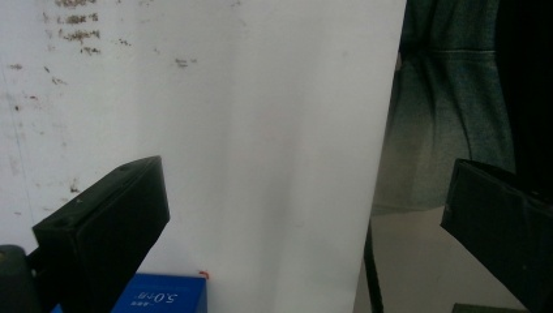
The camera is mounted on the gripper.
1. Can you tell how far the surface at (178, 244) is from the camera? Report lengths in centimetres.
25.4
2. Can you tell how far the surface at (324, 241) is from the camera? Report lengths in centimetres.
25.3
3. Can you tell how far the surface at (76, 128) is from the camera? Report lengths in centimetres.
22.6
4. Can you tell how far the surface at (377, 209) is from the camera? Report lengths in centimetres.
37.5
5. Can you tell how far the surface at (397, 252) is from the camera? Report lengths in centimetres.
103.5
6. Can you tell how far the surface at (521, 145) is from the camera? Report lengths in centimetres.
30.9
